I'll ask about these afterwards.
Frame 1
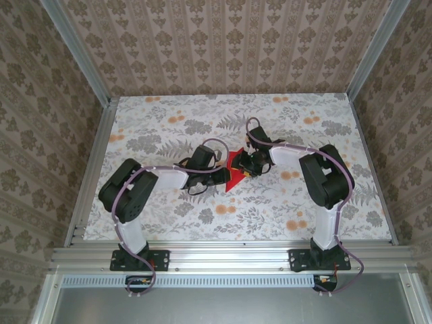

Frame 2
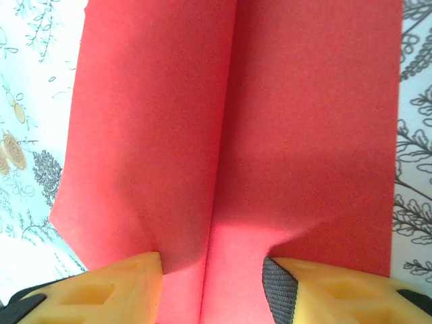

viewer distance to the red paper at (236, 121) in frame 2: 6.9 cm.
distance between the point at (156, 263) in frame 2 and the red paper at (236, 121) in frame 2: 5.2 cm.
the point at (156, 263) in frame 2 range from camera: 8.5 cm.
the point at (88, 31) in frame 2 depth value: 7.0 cm.
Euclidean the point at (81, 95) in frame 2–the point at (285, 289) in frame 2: 8.1 cm.
